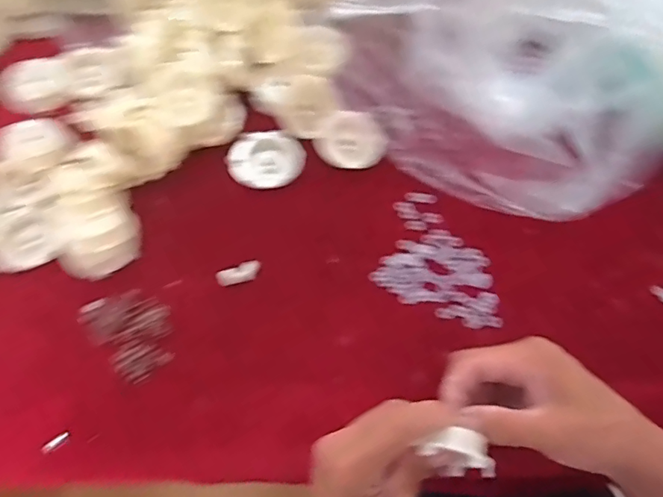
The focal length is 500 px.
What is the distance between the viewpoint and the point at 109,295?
448mm

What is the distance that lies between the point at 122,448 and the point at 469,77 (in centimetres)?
45.5

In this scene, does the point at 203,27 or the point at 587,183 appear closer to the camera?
the point at 587,183

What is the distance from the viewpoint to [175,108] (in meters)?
0.467

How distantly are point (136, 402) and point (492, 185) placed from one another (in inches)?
14.38

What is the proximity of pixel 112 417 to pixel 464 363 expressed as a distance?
288mm

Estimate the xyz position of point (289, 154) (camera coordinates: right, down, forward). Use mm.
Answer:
(-40, -91, 483)

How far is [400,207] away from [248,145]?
158mm

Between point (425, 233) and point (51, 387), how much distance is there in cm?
34.9

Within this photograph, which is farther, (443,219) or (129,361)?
(443,219)

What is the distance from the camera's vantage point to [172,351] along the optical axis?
44.0 cm

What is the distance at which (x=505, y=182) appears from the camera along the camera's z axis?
45.6 cm

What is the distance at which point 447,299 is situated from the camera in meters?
0.449

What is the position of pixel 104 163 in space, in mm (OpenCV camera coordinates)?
(-200, -76, 453)

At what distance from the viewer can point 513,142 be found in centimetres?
46.0

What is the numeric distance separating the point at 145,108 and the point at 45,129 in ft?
0.358

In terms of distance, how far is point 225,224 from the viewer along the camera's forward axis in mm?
473

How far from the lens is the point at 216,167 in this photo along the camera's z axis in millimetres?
481

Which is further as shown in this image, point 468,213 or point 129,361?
point 468,213

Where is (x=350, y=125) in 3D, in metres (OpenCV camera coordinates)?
(0.019, -0.122, 0.498)

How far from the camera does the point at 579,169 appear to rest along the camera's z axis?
432 mm
